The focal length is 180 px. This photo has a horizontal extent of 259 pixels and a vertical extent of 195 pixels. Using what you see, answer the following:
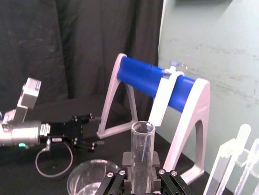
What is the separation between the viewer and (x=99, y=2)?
76.0 cm

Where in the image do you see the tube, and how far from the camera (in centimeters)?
(143, 153), 12.8 centimeters

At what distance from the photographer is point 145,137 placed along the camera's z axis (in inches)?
4.85

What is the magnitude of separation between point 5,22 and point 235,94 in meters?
0.900

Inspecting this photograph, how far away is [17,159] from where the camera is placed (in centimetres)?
47.9

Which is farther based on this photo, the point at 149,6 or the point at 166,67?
the point at 166,67

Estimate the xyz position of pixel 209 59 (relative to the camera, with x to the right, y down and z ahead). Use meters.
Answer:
(0.337, -0.159, 0.739)

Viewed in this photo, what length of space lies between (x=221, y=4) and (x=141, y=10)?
1.144ft

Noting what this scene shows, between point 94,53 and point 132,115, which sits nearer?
point 132,115

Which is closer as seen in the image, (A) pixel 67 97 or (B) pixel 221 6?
(B) pixel 221 6

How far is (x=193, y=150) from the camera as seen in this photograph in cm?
92.2

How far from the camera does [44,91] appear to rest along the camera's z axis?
797 millimetres

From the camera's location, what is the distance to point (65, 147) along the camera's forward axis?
539 mm

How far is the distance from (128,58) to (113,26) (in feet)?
1.305

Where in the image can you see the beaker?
(83, 184)

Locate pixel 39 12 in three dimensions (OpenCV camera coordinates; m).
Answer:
(-0.344, -0.325, 0.669)

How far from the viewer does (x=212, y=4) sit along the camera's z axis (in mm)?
682

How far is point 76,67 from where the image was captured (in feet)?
2.742

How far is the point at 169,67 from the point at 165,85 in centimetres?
62.1
